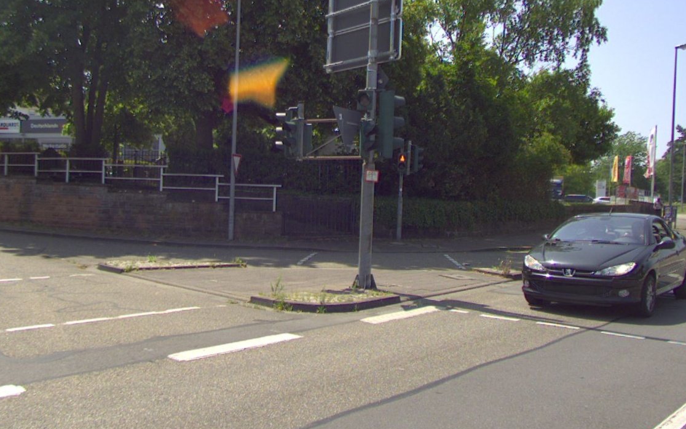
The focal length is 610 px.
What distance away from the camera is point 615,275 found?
881 cm

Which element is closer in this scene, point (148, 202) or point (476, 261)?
point (476, 261)

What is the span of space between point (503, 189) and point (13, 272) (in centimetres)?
2078

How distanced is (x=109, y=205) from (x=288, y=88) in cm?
770

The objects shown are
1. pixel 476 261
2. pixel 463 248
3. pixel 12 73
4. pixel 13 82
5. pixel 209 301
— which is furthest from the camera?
pixel 13 82

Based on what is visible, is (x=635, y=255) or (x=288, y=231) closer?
(x=635, y=255)

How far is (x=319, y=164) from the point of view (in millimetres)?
23244

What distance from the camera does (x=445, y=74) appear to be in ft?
78.5

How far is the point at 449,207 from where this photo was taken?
917 inches

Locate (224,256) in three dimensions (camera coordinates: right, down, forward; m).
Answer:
(-3.05, 1.04, 15.43)

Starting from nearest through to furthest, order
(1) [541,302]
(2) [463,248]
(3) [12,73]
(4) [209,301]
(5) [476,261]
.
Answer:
(4) [209,301] → (1) [541,302] → (5) [476,261] → (2) [463,248] → (3) [12,73]

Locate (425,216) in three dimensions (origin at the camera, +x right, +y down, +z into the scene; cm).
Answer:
(294, 5, 2301)

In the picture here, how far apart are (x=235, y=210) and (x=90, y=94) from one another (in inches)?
475

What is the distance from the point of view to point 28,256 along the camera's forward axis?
13.7 m

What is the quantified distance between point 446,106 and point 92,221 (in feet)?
43.6

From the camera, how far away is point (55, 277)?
10.5 meters

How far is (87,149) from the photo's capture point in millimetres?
25712

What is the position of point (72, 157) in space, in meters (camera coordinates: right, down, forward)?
(-9.78, -1.98, 20.98)

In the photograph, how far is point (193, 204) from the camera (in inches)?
801

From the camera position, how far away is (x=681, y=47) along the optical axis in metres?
37.5

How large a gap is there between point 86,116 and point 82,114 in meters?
0.56

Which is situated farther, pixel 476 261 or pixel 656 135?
pixel 656 135

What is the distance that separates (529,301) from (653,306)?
5.35ft
